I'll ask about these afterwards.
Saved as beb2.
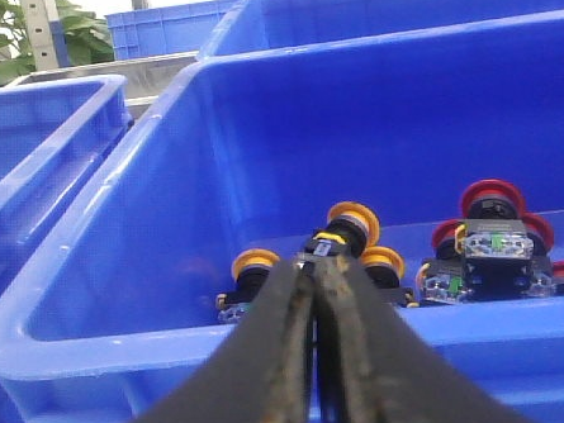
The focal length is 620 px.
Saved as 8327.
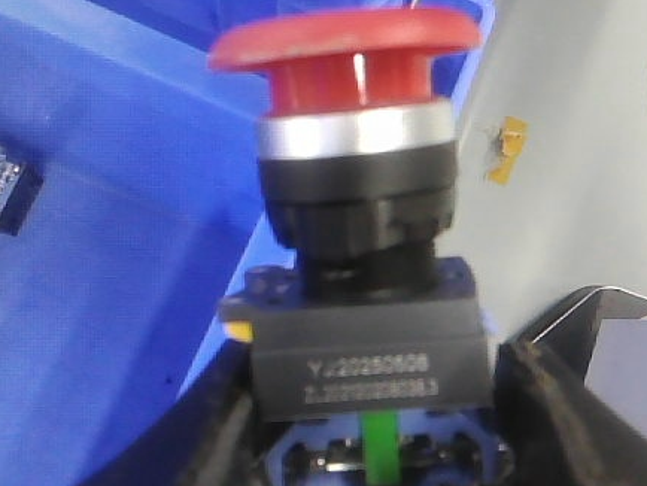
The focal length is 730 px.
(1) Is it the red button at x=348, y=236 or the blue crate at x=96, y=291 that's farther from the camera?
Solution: blue crate
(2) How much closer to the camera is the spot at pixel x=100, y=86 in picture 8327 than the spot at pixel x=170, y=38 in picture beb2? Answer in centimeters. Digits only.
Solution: 112.5
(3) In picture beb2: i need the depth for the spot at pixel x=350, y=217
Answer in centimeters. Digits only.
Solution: 41.4
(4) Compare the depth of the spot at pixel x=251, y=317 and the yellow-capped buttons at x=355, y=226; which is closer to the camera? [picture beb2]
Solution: spot at pixel x=251, y=317
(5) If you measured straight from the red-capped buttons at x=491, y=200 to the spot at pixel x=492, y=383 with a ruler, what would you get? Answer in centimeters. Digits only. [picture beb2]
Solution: 20.9
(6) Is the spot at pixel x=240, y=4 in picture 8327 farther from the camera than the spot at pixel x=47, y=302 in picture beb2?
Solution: yes
